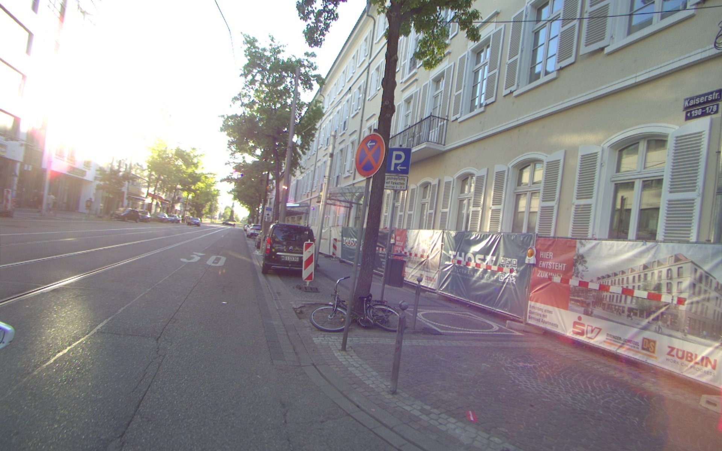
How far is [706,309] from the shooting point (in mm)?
4878

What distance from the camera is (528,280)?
7.91m

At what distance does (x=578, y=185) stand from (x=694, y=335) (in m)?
3.52

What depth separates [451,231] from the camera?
40.3 feet

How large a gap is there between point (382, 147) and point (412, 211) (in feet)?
33.4

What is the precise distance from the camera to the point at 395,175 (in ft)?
27.5

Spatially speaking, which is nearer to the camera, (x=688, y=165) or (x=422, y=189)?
(x=688, y=165)

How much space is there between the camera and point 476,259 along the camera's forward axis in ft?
31.4

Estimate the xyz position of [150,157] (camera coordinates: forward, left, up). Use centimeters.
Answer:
(5289, 3022, 1073)

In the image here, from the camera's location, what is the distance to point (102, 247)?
14.3 meters

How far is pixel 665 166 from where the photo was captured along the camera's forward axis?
638 cm

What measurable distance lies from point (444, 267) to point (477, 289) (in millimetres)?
1589

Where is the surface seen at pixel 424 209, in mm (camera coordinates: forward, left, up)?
(14703, -2451, 977)

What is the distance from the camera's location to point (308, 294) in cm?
985

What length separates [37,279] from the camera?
7123mm

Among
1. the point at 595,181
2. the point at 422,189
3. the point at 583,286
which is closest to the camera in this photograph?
the point at 583,286

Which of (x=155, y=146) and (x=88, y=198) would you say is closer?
(x=88, y=198)

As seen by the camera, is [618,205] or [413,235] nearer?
[618,205]

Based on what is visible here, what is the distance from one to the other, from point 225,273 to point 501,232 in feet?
27.9

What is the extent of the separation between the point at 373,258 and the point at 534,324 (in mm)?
3600

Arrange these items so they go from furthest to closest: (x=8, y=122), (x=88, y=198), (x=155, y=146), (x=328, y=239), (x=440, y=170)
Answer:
(x=155, y=146) → (x=88, y=198) → (x=8, y=122) → (x=328, y=239) → (x=440, y=170)

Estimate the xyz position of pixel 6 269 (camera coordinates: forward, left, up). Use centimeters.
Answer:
(766, 735, -68)

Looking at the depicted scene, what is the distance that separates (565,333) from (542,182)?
369cm
